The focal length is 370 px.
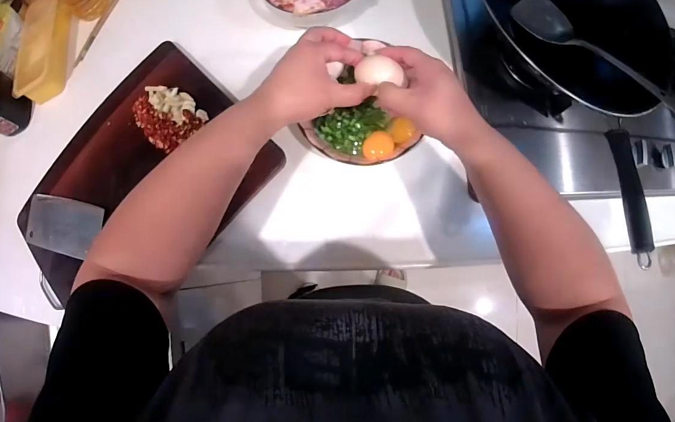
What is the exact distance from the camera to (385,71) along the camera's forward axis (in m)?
0.342

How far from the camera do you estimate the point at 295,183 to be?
0.480 metres

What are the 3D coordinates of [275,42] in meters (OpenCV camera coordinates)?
(-0.094, -0.242, 0.496)

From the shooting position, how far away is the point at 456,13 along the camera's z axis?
51.5cm

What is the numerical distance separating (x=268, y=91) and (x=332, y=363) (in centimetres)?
22.5

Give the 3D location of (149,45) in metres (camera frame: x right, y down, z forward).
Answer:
(-0.300, -0.253, 0.489)

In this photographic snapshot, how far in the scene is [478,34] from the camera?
1.643ft

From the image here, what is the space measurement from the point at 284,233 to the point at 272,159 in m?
0.094

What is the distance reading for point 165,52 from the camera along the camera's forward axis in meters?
0.487

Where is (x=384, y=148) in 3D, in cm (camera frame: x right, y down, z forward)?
(5.6, -7.6, 44.6)

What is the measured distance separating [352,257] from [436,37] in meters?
0.357

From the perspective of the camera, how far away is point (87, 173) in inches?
17.68

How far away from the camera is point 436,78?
0.308 metres

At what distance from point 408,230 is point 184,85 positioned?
14.34 inches

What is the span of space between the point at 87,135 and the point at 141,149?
0.330 ft

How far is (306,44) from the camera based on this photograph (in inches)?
12.70

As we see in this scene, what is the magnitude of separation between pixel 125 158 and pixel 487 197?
46.9 cm

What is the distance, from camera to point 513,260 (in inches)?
11.62
